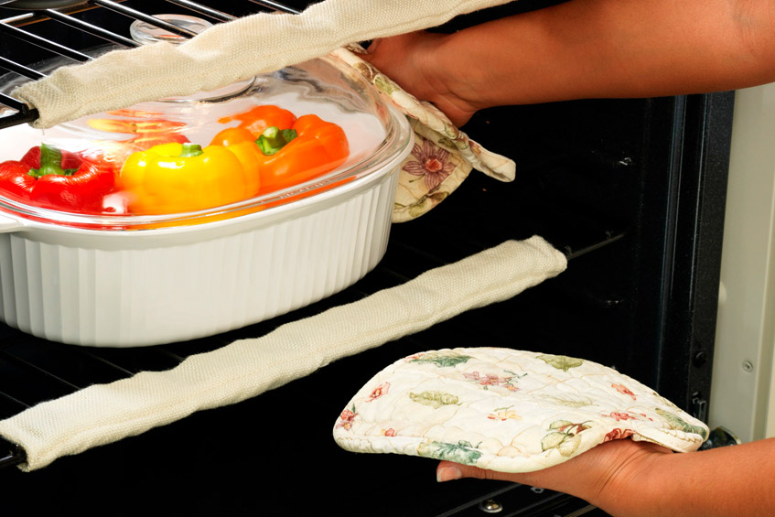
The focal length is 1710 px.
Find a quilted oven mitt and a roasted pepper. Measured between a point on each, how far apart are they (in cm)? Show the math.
Quilted oven mitt: pixel (506, 411), depth ≈ 98.9 cm
Roasted pepper: pixel (188, 177), depth ≈ 100.3 cm
Gap in the image plane ≈ 23.0 cm
Depth gap = 100.3 - 98.9 = 1.4 cm
Distance = √(gap in the image plane² + depth gap²) = √(23.0² + 1.4²) = 23.0 cm
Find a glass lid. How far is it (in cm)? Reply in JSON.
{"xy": [180, 153], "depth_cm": 101.2}
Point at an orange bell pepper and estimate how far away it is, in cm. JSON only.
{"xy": [289, 148], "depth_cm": 104.3}
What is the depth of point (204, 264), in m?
1.029
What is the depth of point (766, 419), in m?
1.254
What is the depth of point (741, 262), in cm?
121.8
